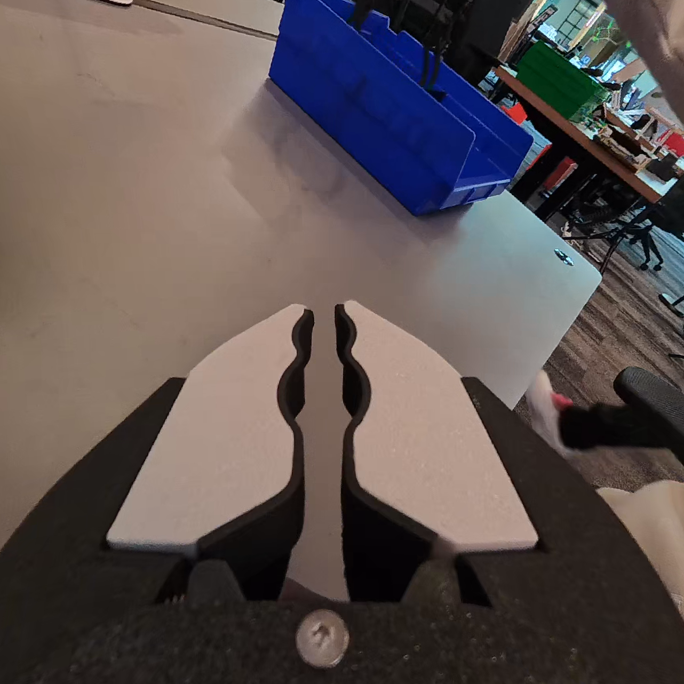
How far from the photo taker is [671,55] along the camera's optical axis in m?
0.390

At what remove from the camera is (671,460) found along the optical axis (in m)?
1.923

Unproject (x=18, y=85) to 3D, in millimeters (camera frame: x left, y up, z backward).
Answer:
(226, 179, -289)

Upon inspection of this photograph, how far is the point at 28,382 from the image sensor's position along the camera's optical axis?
17.6 cm

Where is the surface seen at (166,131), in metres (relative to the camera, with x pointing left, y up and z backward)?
(0.145, 0.172, -0.345)

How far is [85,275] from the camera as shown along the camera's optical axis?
0.727ft

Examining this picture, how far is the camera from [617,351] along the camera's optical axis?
2406mm

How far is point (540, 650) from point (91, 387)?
0.637 feet

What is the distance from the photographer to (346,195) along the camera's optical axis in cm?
43.2

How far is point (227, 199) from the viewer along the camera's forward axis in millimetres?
328

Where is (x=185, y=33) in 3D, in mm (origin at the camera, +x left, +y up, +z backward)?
(184, 358, -489)

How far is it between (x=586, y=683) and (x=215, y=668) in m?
0.040

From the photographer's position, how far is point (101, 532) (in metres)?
0.063

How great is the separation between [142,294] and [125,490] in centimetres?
18.6

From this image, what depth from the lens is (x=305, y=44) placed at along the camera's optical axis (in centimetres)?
47.5
